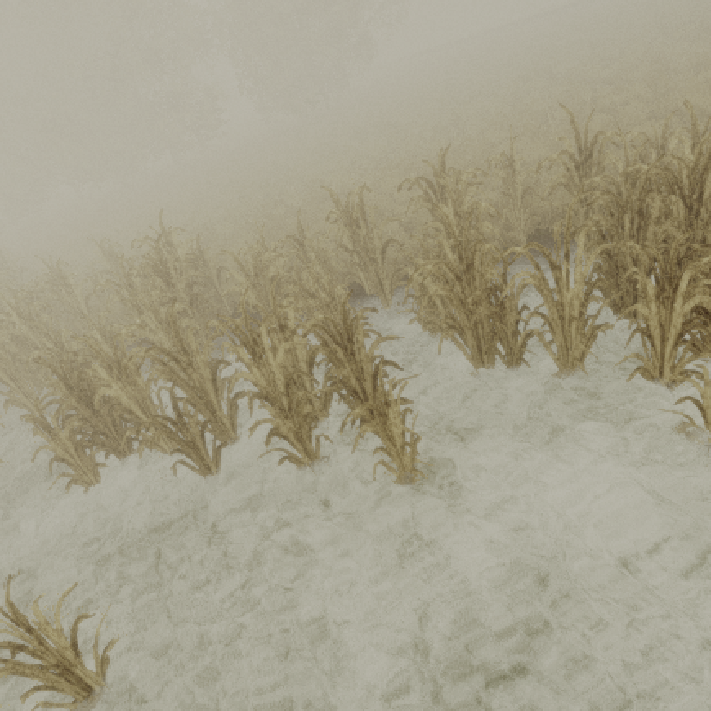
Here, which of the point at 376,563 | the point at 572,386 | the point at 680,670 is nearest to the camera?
the point at 680,670

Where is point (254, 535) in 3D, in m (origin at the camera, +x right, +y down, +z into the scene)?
(-1.01, 1.78, 5.20)

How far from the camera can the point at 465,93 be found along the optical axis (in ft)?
69.4

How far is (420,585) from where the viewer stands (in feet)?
14.0

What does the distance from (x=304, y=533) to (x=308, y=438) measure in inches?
35.5

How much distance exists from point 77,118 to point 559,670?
31.7 meters

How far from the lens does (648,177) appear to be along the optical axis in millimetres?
4787

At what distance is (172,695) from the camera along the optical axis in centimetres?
413

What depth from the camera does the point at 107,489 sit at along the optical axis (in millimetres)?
6500

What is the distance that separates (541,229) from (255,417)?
5.41 meters

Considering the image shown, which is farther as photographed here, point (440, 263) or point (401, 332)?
point (401, 332)

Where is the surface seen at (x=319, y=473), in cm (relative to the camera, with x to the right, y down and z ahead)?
(-38, 125, 555)

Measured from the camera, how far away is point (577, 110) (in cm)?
1286

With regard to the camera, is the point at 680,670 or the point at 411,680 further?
the point at 411,680

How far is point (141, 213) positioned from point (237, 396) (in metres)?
17.5

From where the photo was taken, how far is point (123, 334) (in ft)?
19.5

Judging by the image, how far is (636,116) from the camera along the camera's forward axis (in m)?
10.6

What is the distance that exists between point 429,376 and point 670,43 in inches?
626

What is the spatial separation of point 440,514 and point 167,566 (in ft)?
9.04

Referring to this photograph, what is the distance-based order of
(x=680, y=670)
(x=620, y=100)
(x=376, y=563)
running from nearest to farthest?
(x=680, y=670) → (x=376, y=563) → (x=620, y=100)

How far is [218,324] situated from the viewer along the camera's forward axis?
5.20 metres
